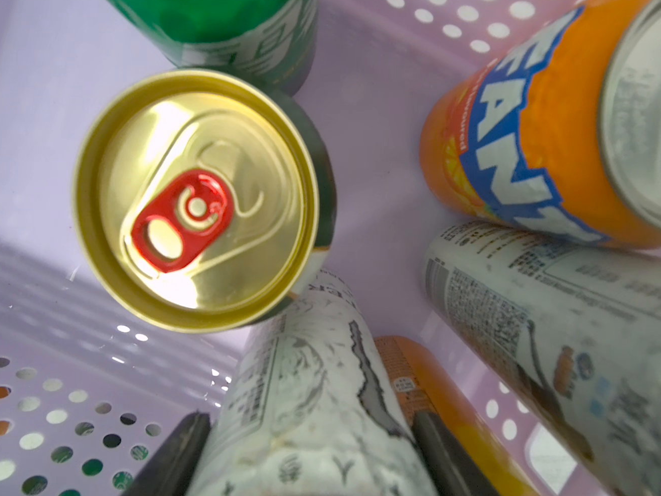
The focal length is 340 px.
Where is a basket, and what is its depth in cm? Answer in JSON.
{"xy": [13, 395], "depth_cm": 16.9}
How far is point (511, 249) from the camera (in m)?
0.124
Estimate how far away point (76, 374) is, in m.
0.194
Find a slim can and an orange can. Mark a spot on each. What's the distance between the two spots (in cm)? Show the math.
Slim can: pixel (654, 355), depth: about 6.5 cm
Orange can: pixel (604, 139), depth: about 7.5 cm
Difference across the image: about 4.1 cm
Depth difference = 7.5 - 6.5 = 1.0 cm
Total distance = sqrt(difference across the image^2 + depth difference^2) = sqrt(4.1^2 + 1.0^2) = 4.2 cm
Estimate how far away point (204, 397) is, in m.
0.204
